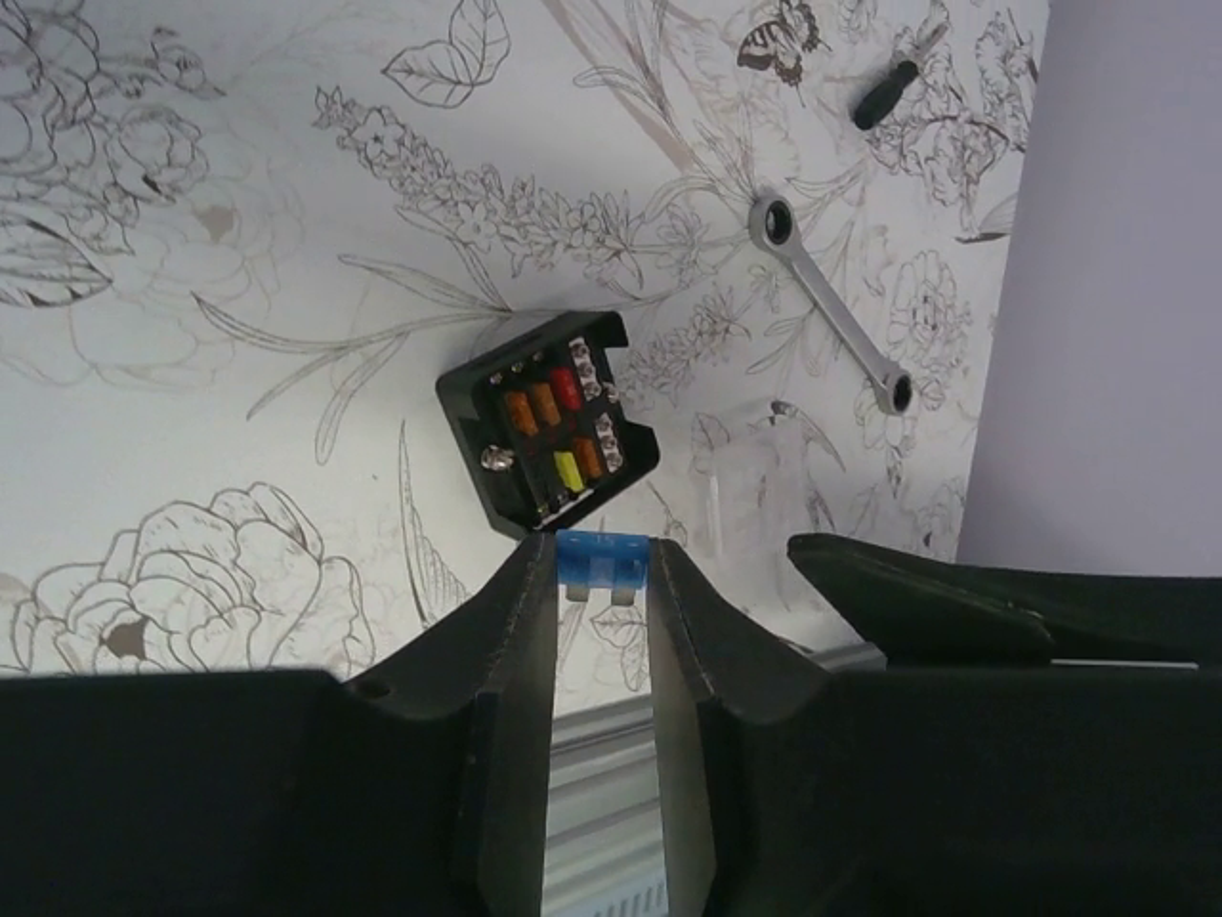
The vector from the fuse box at (548,425) to the small blue fuse at (600,556) has a length of 19.8 centimetres.
A gripper closing on the fuse box needs an opening of about 8.4 centimetres.
When the short black stick and the fuse box are compared by distance to the camera, the closer is the fuse box.
In camera coordinates, the metal wrench has a depth of 51.8 centimetres.
